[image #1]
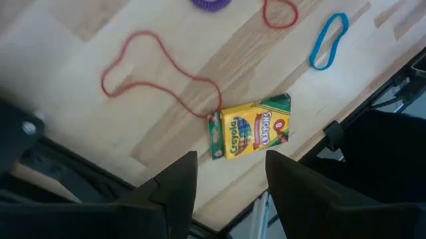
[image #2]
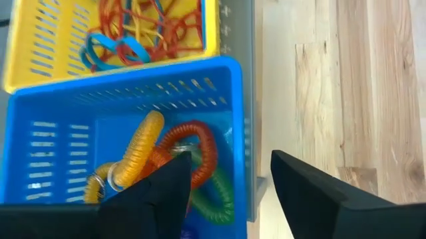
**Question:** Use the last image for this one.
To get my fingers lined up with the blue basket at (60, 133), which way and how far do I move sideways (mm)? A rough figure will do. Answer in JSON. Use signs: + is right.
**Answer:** {"right_mm": -125}

